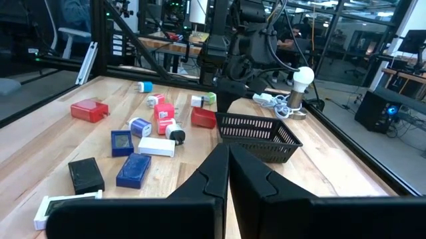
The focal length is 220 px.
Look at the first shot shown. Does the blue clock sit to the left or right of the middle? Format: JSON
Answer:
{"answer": "left"}
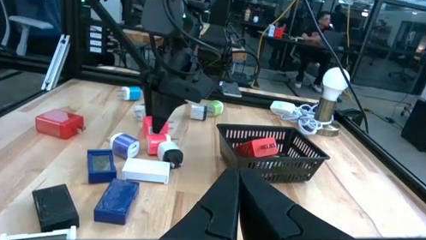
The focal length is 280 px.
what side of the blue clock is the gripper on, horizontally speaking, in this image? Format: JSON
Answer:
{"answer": "right"}
